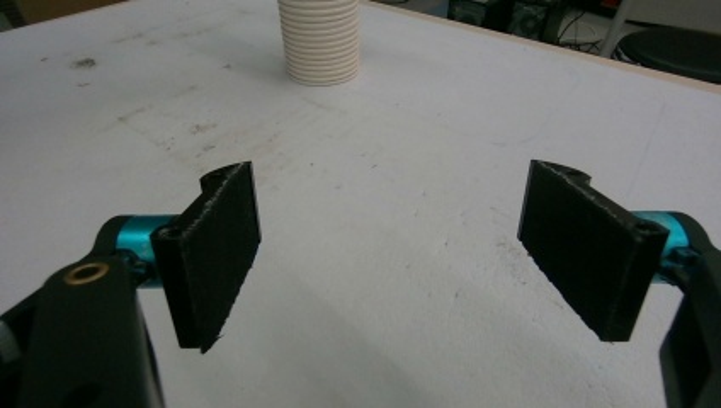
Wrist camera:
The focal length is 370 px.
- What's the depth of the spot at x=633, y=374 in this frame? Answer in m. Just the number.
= 0.158
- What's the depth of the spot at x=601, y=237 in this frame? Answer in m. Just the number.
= 0.081
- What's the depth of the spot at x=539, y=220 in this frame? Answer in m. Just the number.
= 0.105
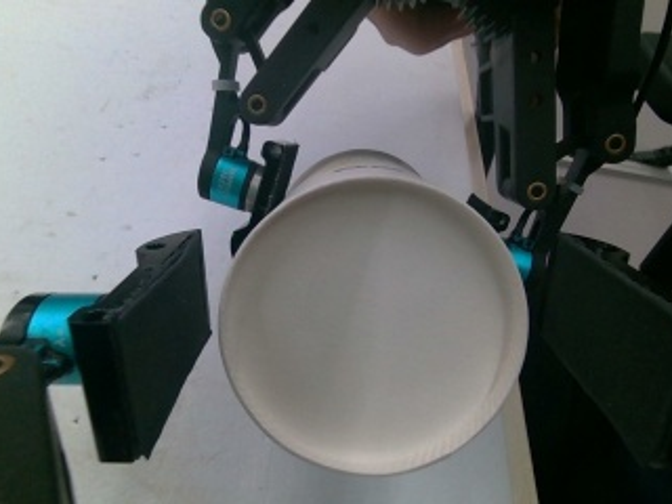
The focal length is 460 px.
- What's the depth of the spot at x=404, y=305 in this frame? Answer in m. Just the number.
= 0.083
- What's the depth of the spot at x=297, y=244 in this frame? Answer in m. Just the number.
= 0.083
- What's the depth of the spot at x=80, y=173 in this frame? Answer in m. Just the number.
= 0.260
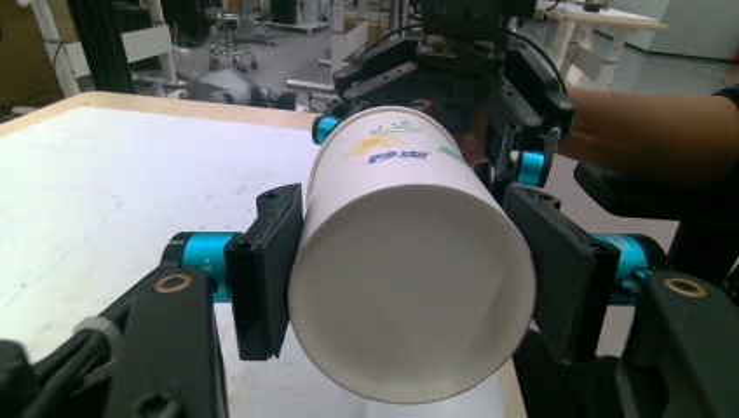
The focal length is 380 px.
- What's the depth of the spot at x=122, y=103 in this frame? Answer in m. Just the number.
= 0.562
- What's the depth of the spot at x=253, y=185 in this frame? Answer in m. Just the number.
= 0.370
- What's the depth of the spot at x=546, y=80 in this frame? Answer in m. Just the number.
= 0.196
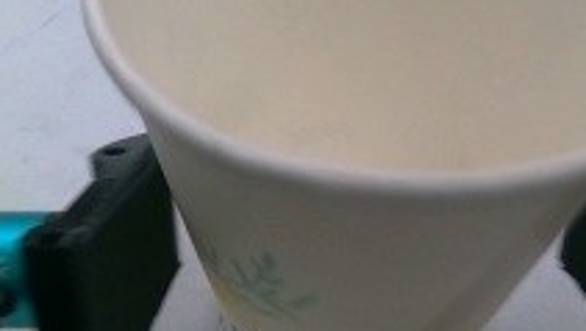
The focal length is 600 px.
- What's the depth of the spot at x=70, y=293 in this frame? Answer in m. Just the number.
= 0.071
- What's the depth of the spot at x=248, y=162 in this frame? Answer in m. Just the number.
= 0.046
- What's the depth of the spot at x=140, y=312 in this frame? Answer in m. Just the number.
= 0.085
